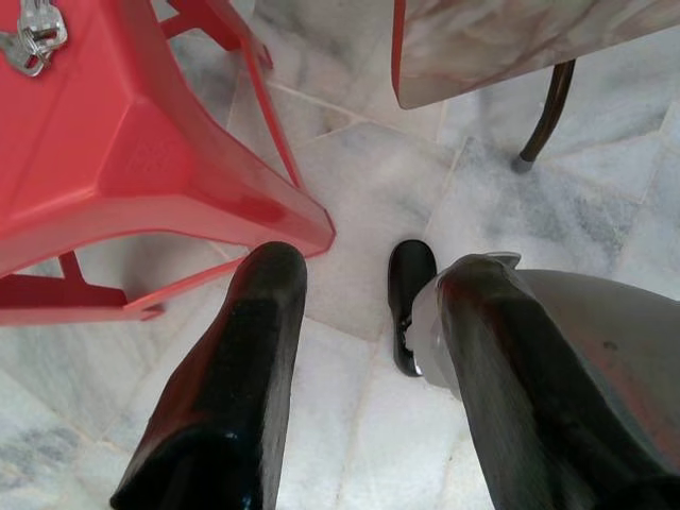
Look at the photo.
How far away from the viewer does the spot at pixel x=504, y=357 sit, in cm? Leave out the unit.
6.8
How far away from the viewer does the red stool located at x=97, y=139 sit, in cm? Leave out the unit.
21.1
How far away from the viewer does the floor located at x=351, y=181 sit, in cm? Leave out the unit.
65.4
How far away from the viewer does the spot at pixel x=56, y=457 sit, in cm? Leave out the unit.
69.2
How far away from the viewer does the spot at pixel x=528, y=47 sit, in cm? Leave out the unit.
33.8
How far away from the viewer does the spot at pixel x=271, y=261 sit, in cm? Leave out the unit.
9.4
